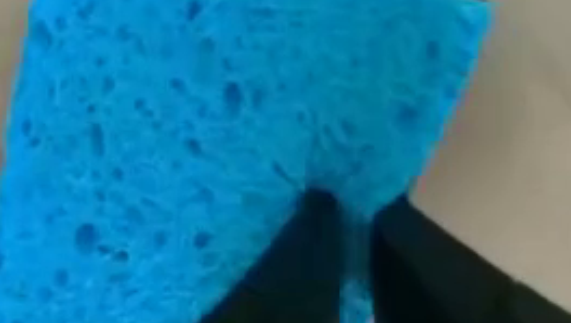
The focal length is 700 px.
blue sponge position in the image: <197, 137>
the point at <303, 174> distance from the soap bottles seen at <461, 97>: soap bottles not visible
